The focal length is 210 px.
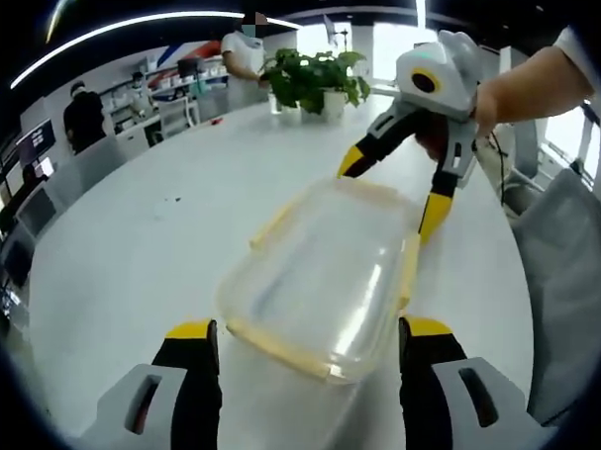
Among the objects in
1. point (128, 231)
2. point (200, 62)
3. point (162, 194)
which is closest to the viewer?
point (128, 231)

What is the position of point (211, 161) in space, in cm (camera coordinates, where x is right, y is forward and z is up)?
(-21.8, 46.4, 15.3)

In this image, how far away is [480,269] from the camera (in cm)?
18.9

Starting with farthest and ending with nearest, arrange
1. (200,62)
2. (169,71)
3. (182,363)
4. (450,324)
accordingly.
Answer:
(169,71)
(200,62)
(450,324)
(182,363)

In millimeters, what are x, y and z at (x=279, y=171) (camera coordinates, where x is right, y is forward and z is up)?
(-40, 392, 102)

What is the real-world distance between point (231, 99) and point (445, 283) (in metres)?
1.64

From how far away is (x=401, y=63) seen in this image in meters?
0.13

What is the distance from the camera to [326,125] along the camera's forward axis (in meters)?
0.64

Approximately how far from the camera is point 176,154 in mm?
557

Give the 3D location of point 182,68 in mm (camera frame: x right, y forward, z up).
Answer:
(-2101, 2470, 2711)

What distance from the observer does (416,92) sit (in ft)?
0.47

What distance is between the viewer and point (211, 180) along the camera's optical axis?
15.25 inches

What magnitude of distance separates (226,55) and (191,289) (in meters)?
1.49

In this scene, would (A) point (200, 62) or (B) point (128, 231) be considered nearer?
(B) point (128, 231)

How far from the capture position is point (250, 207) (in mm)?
309

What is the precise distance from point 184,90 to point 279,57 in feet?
13.57

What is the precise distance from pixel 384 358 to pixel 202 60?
4.48 m

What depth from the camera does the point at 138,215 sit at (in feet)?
1.04

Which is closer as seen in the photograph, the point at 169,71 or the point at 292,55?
the point at 292,55

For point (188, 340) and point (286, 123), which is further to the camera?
point (286, 123)

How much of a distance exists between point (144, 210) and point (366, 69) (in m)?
5.78

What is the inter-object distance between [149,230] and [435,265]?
0.41 meters

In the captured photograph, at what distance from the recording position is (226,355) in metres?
0.15
